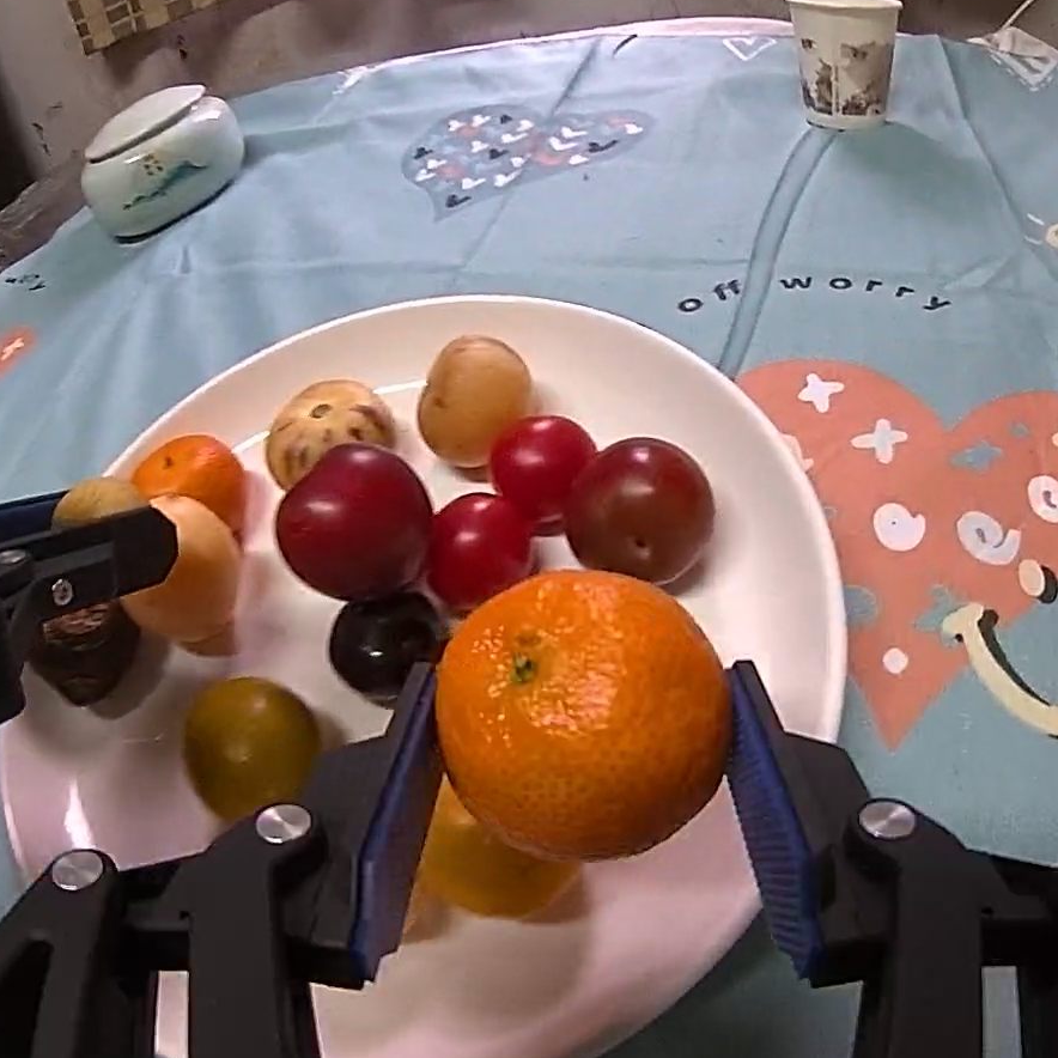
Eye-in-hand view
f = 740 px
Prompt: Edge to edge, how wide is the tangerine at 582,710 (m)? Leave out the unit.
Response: 0.042

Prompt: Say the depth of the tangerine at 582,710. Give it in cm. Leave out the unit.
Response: 9.4

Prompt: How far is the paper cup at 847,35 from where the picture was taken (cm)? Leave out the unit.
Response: 34.7

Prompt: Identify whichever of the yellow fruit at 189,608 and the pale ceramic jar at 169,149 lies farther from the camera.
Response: pale ceramic jar

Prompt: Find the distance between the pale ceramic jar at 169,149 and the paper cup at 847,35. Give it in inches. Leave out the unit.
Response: 18.2

